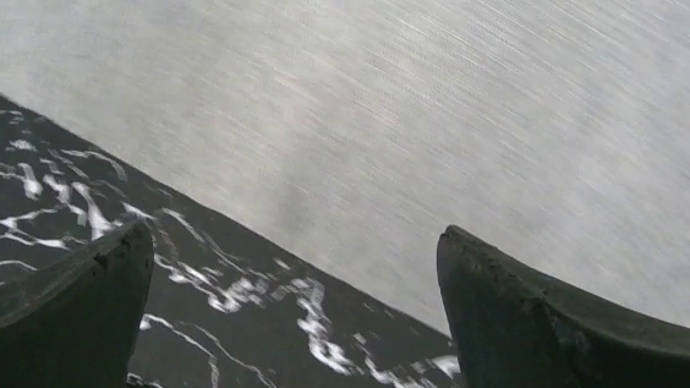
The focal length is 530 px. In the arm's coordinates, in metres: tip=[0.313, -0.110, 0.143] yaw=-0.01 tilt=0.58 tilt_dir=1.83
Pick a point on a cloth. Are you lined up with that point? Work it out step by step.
Cloth: pixel (388, 53)
Where the gripper would land: (340, 123)
Offset right in the picture ≈ 0.023 m
Offset up in the picture ≈ 0.037 m
Picture right, in the arm's axes = (cos(yaw), sin(yaw)) = (cos(-0.01), sin(-0.01)) = (1.000, -0.010)
Picture up, in the arm's axes = (-sin(yaw), cos(yaw)) = (0.010, 1.000)
Move = offset right × picture right + offset up × picture up = 0.023 × (1.000, -0.010) + 0.037 × (0.010, 1.000) = (0.023, 0.037) m
Target = tip + move = (0.313, -0.110) + (0.023, 0.037) = (0.336, -0.073) m
Distance to move = √(0.023² + 0.037²) = 0.044 m
Lined up (within 0.02 m)? 0.044 ≥ 0.02, so no
